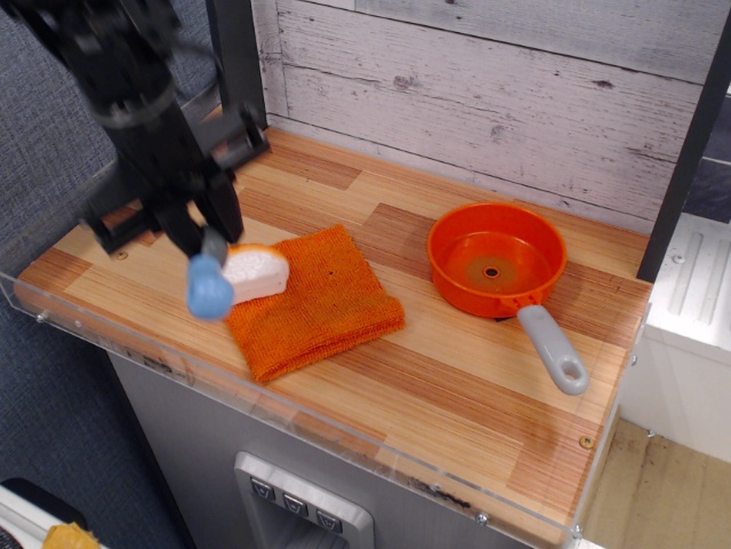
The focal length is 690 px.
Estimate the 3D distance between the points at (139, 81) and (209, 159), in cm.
7.3
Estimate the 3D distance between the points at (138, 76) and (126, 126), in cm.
2.4
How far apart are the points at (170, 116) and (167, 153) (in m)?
0.020
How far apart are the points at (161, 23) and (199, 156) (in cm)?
6.9
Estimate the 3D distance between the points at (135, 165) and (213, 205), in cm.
4.5
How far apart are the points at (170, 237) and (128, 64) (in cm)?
9.9
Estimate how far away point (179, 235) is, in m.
0.362
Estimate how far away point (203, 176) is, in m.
0.365
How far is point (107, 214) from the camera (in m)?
0.335
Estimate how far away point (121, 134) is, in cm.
31.8
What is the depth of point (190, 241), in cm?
37.0
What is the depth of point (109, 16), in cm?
29.1
